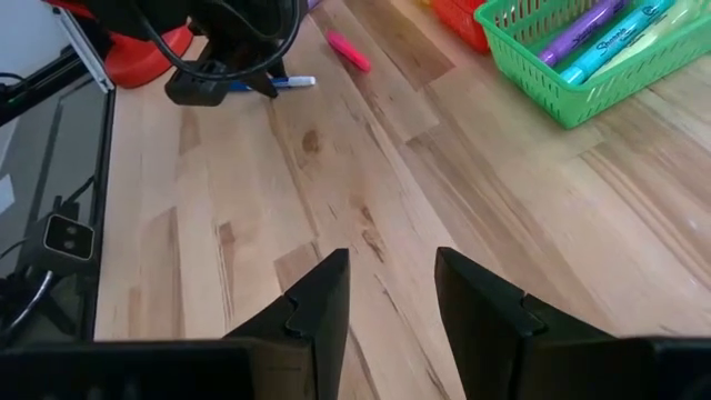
Operator: If the gripper pulled the purple marker located at [579, 32] sideways toward itself, which way would the purple marker located at [579, 32] slide, left or right, from the camera's view?
1. right
2. left
Robot: 2
Operator: From the camera, which is not to the right of the other, the teal marker located at [630, 27] or the pink marker located at [339, 43]?
1. the pink marker
2. the teal marker
Robot: 1
Operator: If a printed copy of the photo were rotated by 180 degrees twice, where would the teal marker located at [630, 27] be, right or left?
1. right
2. left
Robot: 1
Operator: In the camera's view, which direction should the gripper travel to reach the purple marker located at [579, 32], right or left?
1. left
2. right
Robot: 2
Operator: Suppose a sound pulse were emitted from the camera. Which would it hit later, the teal marker located at [630, 27] or the pink marker located at [339, 43]?
1. the pink marker
2. the teal marker
Robot: 1
